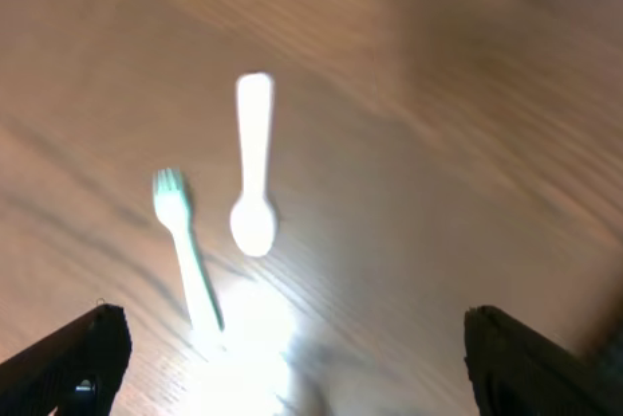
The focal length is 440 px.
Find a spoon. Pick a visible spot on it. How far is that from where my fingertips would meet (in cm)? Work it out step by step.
Where the fingertips would meet: at (286, 329), depth ≈ 9.5 cm
Spoon: at (252, 215), depth ≈ 38.7 cm
Forward = object depth − fingertip depth = 38.7 − 9.5 = 29.2 cm
Right of the fingertips ≈ -3.3 cm
Down from the fingertips ≈ 0.2 cm
Total distance = √(forward² + right² + down²) = √(29.2² + (-3.3)² + 0.2²) = 29.4 cm
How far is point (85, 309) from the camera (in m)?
0.41
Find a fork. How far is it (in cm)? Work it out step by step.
Location: (172, 203)
Opposite edges: (162, 169), (209, 336)
Size in pixels = √((209 − 162)² + (336 − 169)²) = 173 px
Real size ≈ 15.7 cm
Distance = focal length × real size ÷ size in pixels = 440 × 15.7 ÷ 173 = 39.9 cm
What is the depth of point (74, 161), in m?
0.42
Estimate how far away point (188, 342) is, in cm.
39.7
